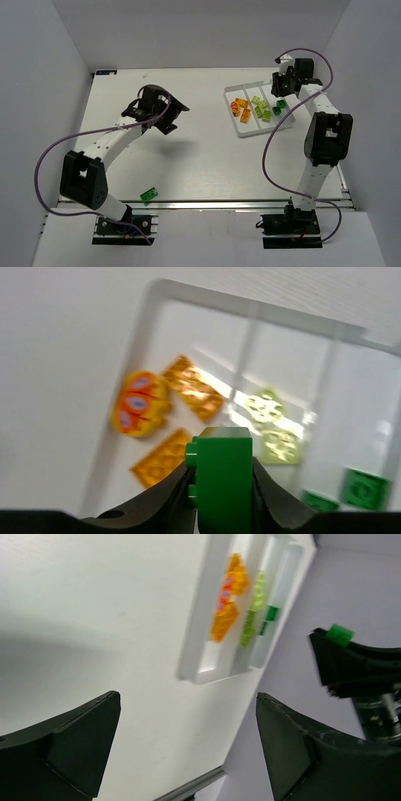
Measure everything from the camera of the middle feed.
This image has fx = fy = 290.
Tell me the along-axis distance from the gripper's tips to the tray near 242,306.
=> about 18.3 cm
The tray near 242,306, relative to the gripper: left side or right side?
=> right
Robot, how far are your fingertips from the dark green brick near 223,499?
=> about 4.8 cm
